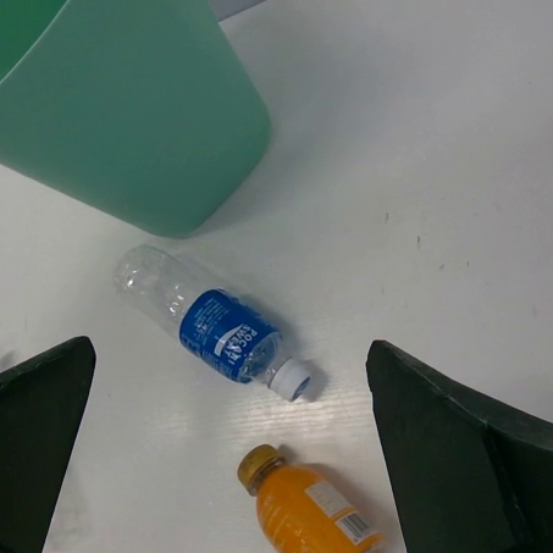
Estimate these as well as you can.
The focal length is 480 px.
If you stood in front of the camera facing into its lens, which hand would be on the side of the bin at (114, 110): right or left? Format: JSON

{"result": "right"}

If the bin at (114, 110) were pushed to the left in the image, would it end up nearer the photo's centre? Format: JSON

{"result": "no"}

